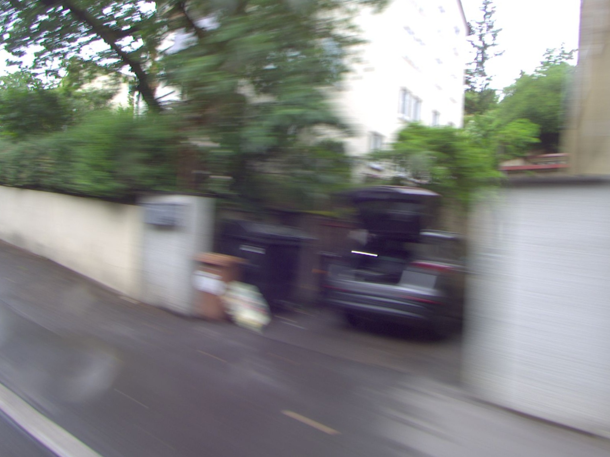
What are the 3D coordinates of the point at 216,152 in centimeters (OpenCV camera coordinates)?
(-152, -126, 695)

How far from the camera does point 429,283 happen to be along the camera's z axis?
5.14 meters

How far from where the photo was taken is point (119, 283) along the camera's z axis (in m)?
6.40

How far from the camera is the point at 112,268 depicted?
655 centimetres

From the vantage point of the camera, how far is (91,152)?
6211 mm

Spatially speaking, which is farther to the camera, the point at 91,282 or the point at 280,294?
the point at 91,282

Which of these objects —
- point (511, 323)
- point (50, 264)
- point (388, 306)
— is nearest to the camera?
point (511, 323)

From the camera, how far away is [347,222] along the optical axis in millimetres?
8236

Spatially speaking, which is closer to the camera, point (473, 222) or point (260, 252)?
point (260, 252)

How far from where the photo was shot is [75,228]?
299 inches

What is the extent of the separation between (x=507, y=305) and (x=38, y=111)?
1204cm

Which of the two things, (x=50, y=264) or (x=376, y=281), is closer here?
(x=376, y=281)

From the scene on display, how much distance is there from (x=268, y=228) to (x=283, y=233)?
0.82 ft

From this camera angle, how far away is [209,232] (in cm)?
660

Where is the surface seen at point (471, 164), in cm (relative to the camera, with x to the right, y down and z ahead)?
(532, -195, 1249)

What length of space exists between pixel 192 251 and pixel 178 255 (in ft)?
0.66

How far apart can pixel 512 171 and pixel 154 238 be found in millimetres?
20027

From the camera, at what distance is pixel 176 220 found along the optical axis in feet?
18.3

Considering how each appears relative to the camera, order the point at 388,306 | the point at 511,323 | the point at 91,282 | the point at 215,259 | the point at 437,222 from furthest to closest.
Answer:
the point at 437,222 > the point at 91,282 > the point at 215,259 > the point at 388,306 > the point at 511,323

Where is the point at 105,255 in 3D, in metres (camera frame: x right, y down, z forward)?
(-3.33, 0.43, 6.76)

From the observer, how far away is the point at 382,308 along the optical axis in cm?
515

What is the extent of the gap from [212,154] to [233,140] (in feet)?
1.79

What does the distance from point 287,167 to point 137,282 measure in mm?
3058
